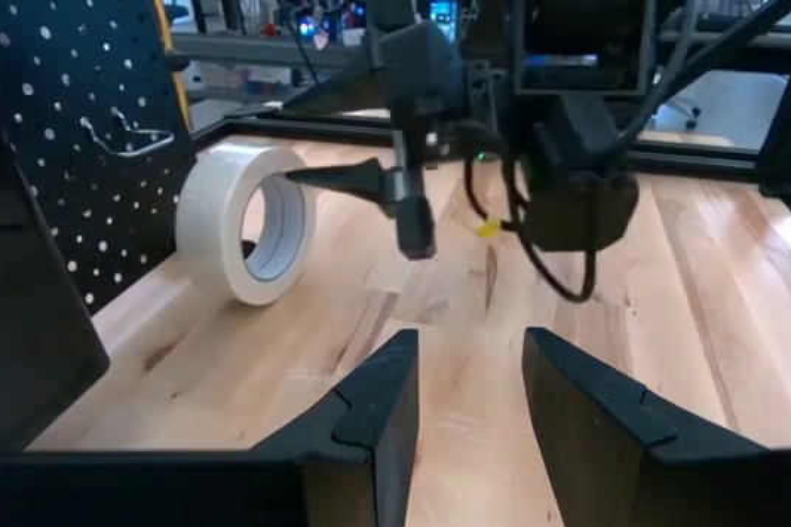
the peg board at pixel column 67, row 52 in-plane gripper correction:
Left: 21.3 cm, then up: 8.0 cm
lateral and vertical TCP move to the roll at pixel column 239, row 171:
Left: 13.4 cm, then up: 1.0 cm
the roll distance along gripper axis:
21.7 cm
